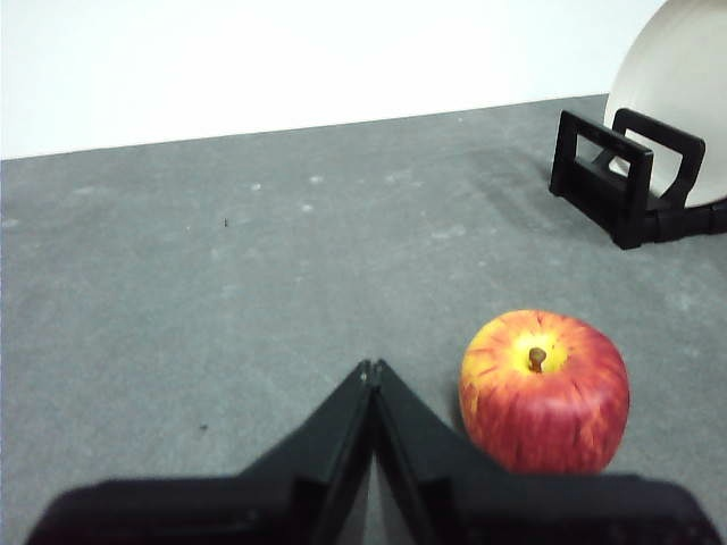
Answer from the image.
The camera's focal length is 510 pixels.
Input: Operator question: how far should I jog the arm left/right and up/down to center on the apple?
Output: Move 6.8 cm to the right and 4.4 cm down to align with the apple.
Input: Going 10 cm along the direction the fingers point: short of the apple still? Yes or no?
Output: No
